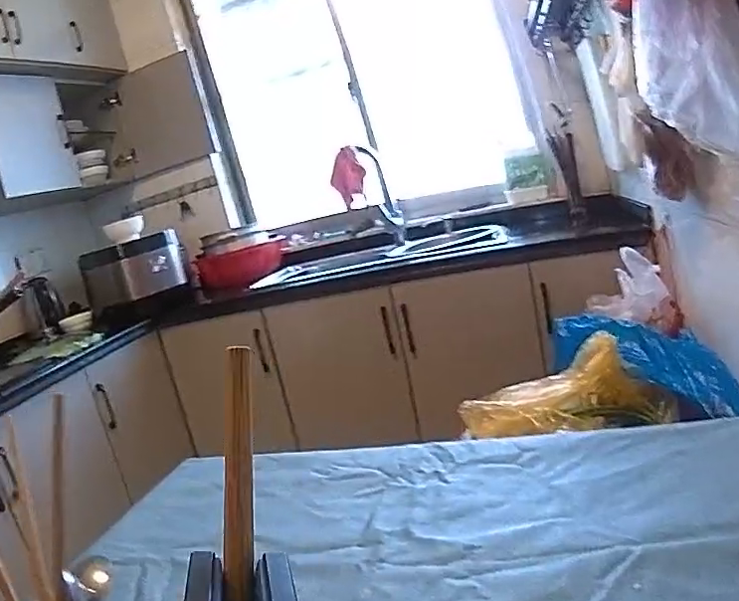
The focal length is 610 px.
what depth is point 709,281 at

~1.03 metres

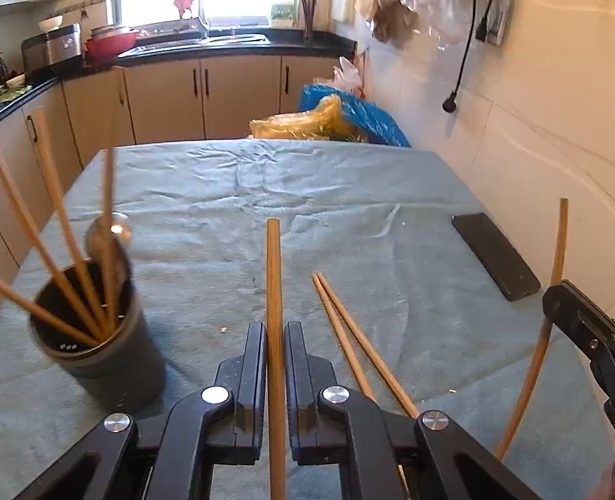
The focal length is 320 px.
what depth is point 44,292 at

~0.17 metres

